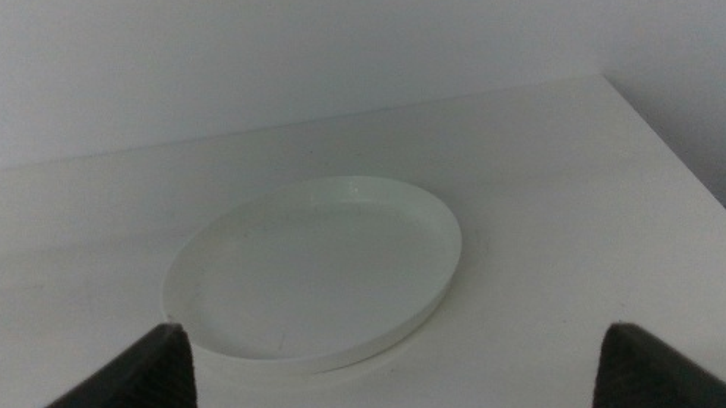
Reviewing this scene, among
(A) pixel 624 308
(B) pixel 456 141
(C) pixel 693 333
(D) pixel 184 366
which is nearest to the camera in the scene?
(D) pixel 184 366

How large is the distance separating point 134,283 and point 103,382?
366mm

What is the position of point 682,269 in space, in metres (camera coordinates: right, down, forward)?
(0.175, 0.036, 0.369)

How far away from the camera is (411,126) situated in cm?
59.0

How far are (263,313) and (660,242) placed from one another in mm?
236

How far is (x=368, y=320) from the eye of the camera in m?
0.369

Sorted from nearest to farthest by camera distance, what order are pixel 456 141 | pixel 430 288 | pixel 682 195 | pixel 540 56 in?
1. pixel 430 288
2. pixel 682 195
3. pixel 456 141
4. pixel 540 56

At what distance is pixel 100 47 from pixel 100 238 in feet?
0.636

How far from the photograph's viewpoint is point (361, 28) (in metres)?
0.595

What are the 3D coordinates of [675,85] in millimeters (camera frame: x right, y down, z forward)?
(295, -112, 635)

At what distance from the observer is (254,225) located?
18.69 inches

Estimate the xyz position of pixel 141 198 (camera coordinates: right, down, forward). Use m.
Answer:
(-0.185, -0.004, 0.551)

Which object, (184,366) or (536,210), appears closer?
(184,366)

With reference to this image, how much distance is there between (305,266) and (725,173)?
488 mm

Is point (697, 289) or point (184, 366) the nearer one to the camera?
point (184, 366)

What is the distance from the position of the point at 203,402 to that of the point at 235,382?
19mm

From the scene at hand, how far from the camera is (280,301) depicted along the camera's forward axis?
0.396 m

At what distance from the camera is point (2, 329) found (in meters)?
0.416

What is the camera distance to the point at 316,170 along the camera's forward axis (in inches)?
21.42

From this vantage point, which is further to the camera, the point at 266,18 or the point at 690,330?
the point at 266,18

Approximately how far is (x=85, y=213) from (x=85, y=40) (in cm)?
16.3

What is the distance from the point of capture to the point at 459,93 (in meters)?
0.631

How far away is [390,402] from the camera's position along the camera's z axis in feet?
1.041
